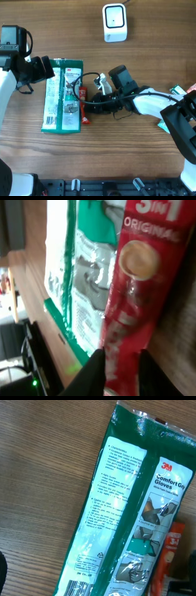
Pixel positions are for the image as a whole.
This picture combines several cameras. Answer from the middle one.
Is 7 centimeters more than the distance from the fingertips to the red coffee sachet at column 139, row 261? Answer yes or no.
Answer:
Yes.
